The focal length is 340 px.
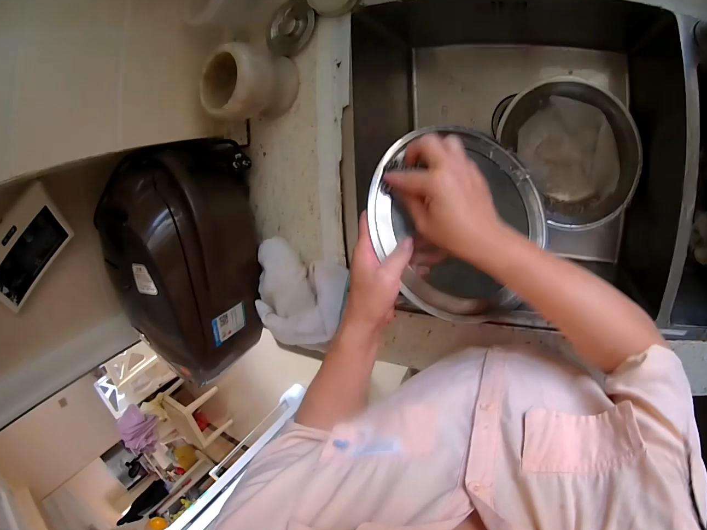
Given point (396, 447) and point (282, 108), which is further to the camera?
point (282, 108)

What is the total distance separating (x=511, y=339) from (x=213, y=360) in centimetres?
40.7

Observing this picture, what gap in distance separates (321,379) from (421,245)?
0.183m

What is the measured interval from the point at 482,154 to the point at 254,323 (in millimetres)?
412

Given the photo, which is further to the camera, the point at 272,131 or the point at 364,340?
the point at 272,131

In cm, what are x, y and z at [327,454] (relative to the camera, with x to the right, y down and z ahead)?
(-2.8, 16.9, 26.5)

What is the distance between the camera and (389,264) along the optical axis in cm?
31.9

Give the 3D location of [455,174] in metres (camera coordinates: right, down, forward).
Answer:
(0.090, -0.081, 0.284)

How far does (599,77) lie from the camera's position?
1.422 ft

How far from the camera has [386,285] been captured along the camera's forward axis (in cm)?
31.3

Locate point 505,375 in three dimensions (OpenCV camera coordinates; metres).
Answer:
(0.149, 0.113, 0.298)

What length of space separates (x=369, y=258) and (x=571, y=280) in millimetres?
193

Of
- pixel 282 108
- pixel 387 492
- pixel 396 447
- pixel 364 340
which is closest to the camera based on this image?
pixel 387 492

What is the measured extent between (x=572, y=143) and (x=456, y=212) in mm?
323

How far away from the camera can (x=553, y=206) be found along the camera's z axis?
1.504 ft

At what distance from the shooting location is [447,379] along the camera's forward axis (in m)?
0.329

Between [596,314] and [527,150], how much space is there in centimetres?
32.3

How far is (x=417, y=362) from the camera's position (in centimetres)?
47.5

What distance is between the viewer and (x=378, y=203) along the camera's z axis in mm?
341

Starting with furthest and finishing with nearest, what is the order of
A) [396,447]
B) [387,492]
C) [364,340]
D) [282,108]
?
[282,108], [364,340], [396,447], [387,492]

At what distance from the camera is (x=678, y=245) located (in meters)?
0.248

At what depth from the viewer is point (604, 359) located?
24.2 centimetres

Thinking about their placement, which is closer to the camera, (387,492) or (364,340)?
(387,492)
